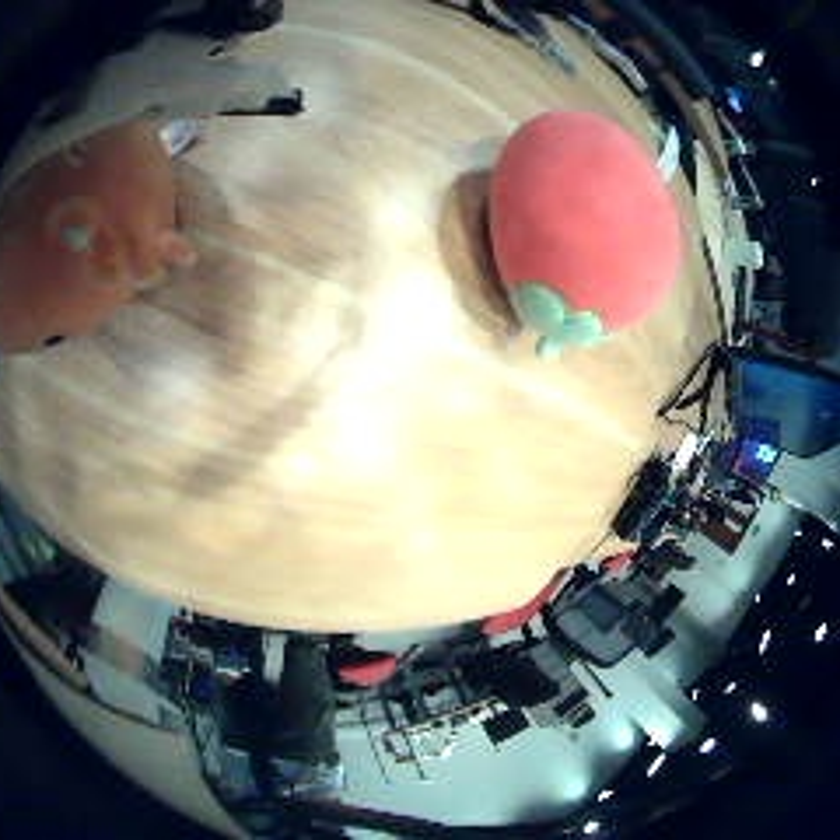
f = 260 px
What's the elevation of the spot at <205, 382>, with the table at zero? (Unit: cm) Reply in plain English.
The spot at <205, 382> is 0.0 cm above the table.
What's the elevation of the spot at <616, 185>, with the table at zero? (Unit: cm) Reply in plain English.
Relative to the table, the height of the spot at <616, 185> is 8.3 cm.
